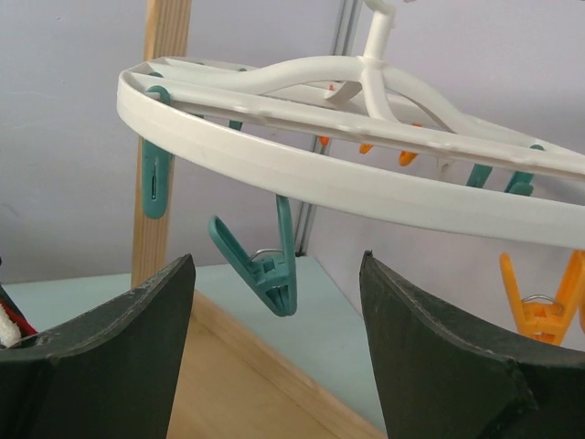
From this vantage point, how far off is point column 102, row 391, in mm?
Roughly 69 mm.
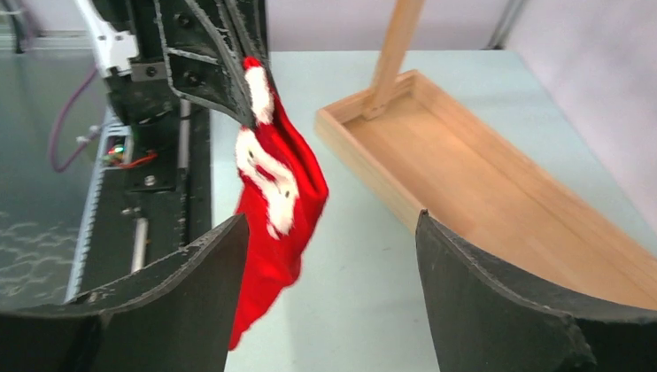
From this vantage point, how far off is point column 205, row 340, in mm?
Roughly 99 mm.
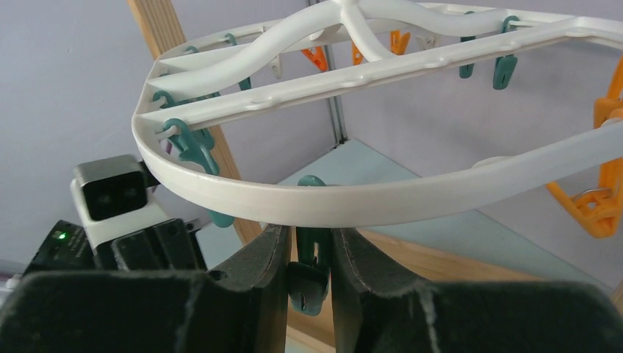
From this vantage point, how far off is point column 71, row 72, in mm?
Roughly 561 mm.
